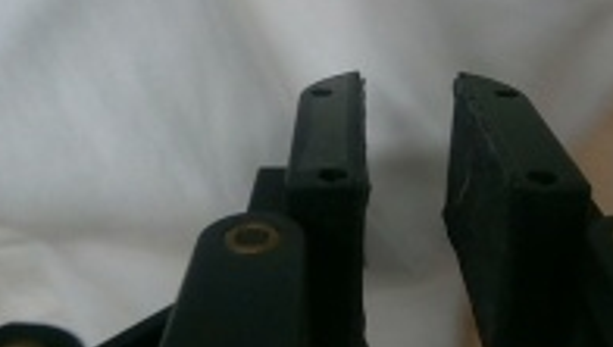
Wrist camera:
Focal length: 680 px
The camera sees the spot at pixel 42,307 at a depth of 17.0 cm.
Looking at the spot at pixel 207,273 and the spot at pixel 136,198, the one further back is the spot at pixel 136,198.
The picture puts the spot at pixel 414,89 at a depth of 16.7 cm.
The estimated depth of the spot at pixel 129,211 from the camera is 17.0 cm.
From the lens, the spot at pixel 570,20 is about 17.0 cm away.
